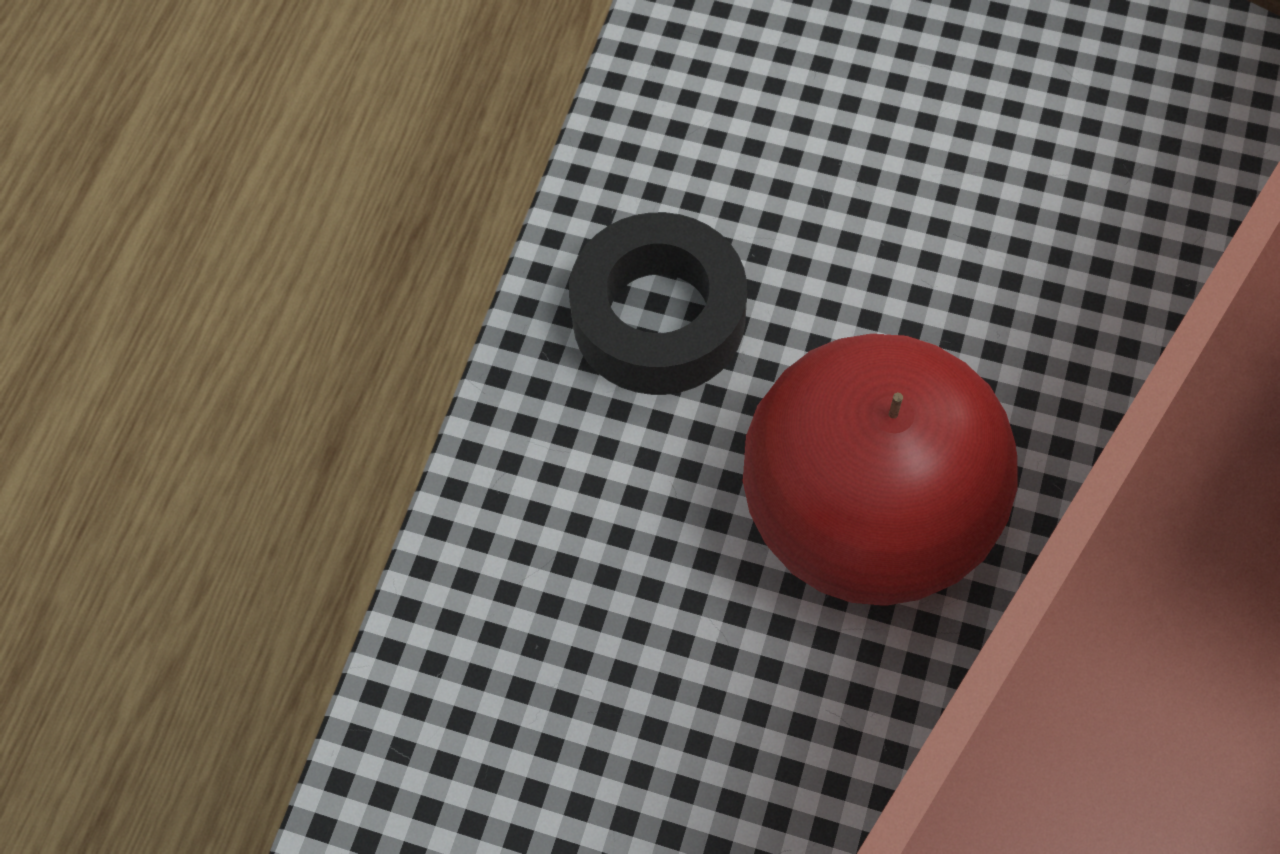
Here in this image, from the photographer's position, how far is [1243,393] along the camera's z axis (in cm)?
48.7

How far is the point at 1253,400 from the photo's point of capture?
19.11 inches

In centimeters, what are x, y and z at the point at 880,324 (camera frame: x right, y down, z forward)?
(7.7, -3.3, 50.4)

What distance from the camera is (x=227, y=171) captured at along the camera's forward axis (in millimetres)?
1265

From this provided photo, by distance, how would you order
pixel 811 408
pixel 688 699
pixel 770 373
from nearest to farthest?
pixel 811 408 → pixel 688 699 → pixel 770 373

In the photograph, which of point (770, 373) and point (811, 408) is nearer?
point (811, 408)

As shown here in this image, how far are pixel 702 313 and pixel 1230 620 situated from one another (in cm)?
17.8

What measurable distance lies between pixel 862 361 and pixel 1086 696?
0.118 meters

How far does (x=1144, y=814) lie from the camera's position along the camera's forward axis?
43.3 centimetres

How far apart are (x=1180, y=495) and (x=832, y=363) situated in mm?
125

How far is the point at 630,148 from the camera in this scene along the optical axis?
1.756 feet

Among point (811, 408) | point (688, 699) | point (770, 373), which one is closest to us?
point (811, 408)

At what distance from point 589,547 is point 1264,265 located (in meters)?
0.234

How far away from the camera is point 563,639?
0.462 meters

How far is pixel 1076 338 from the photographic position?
500 mm

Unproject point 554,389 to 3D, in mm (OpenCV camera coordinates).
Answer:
(-27, -12, 497)

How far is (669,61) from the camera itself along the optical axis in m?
0.550

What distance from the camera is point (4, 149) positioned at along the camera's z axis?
4.200 ft

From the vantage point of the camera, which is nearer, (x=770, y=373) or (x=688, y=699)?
(x=688, y=699)

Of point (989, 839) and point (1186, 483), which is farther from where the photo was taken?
point (1186, 483)

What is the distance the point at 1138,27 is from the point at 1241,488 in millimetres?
176

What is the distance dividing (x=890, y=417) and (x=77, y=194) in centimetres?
100.7

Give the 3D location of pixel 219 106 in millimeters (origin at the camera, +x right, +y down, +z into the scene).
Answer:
(-344, -262, 1293)
